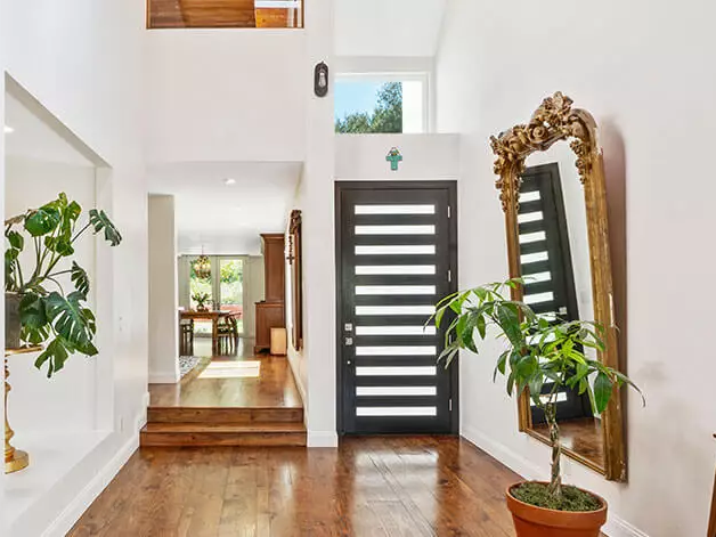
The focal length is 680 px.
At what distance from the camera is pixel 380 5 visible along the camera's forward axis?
6.57 m

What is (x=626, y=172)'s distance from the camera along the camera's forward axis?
3.21m

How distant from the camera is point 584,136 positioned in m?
3.23

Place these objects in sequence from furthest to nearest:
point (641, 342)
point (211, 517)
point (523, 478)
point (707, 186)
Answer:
point (523, 478) → point (211, 517) → point (641, 342) → point (707, 186)

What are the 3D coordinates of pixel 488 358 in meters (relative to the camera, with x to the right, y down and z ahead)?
(0.98, 0.68, 5.15)

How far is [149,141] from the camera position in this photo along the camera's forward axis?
569 cm

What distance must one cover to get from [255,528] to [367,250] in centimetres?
283

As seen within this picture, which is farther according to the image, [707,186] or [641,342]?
[641,342]

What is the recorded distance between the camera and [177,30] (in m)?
5.72

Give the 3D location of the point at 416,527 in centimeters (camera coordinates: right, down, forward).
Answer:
(31, 135, 356)

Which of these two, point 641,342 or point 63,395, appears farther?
point 63,395

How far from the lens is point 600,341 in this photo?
3.13 m

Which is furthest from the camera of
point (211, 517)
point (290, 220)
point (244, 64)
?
point (290, 220)

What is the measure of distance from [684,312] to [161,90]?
14.7ft

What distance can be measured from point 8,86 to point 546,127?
2.57 metres

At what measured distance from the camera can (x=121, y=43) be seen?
4.91 m

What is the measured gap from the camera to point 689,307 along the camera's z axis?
2736 mm

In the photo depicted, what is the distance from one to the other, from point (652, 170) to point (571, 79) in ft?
3.27

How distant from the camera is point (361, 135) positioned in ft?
19.2

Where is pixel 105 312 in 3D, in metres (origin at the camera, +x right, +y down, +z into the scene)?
(-1.68, 0.30, 4.56)

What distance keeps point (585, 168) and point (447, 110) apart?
11.0 feet

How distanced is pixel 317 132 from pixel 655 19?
9.98 ft
